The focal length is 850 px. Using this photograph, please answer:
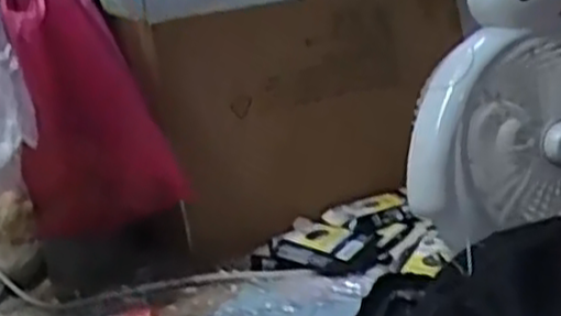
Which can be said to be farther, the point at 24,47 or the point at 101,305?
the point at 101,305

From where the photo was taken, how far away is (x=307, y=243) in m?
0.860

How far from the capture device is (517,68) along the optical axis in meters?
0.766

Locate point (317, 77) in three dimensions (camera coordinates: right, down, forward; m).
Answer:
(0.038, -0.082, 0.862)

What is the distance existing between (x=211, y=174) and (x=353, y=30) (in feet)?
0.746

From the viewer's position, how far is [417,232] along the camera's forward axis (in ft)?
2.736

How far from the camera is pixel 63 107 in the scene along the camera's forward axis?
0.794 meters

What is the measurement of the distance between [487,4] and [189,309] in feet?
1.262

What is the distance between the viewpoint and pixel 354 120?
2.929 feet

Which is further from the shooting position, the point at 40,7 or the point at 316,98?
the point at 316,98

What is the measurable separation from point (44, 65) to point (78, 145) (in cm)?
8.2

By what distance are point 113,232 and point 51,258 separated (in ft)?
0.236

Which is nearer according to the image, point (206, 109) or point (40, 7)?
point (40, 7)

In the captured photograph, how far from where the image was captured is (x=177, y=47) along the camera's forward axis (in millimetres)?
852

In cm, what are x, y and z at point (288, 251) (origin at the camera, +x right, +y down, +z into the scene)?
(0.9, 9.3, 86.1)

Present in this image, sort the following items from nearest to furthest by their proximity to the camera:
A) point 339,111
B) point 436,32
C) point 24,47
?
point 24,47, point 339,111, point 436,32

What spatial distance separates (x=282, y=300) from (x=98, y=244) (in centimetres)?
19.0

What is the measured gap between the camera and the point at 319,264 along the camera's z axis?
0.834m

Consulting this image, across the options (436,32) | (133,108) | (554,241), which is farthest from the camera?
(436,32)

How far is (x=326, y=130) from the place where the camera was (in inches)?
35.48

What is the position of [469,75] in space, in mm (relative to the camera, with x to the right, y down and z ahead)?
(168, -73, 743)

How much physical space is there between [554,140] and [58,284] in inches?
19.77

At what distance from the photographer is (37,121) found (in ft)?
2.578
